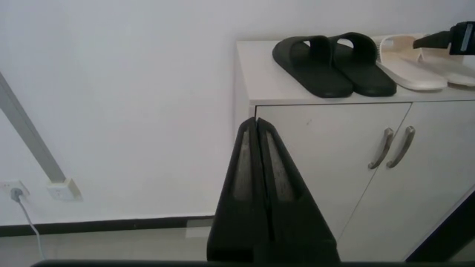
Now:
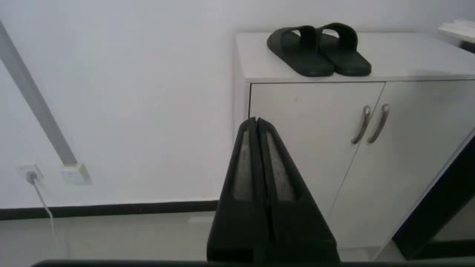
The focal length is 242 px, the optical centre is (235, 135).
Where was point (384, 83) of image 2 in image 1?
[411, 104]
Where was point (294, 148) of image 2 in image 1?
[304, 175]
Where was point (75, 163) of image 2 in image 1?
[63, 179]
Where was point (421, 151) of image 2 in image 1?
[446, 175]
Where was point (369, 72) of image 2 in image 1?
[394, 92]
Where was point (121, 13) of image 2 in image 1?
[109, 19]
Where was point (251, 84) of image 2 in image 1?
[257, 106]
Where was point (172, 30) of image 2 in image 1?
[166, 38]
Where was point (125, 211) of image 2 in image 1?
[119, 227]
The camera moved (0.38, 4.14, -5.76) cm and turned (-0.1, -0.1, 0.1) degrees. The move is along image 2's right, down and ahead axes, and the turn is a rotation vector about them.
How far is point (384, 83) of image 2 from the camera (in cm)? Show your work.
Match in image 1: (411, 104)
Lens distortion: small
Corrected for the turn = (411, 104) rotated by (0.1, 0.1, -0.1) degrees = (412, 103)
Parallax in x = 412 - 384 = 28 px
Pixels from centre = 412 - 235 = 177 px
Depth = (focal length * move right - pixels from centre * move ahead) / parallax = (242 * 0.38 - 177 * (-5.76)) / 28 = (91.96 - (-1019.52)) / 28 = 1111.48 / 28 = 39.7 cm
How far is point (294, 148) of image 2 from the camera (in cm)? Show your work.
Match in image 1: (304, 175)
Lens distortion: small
Corrected for the turn = (304, 175) rotated by (0.1, 0.1, -0.1) degrees = (305, 174)
Parallax in y = 174 - 148 = 26 px
Pixels from centre = 174 - 135 = 39 px
Depth = (focal length * move down - pixels from centre * move ahead) / parallax = (242 * 4.14 - 39 * (-5.76)) / 26 = (1001.88 - (-224.64)) / 26 = 1226.52 / 26 = 47.2 cm
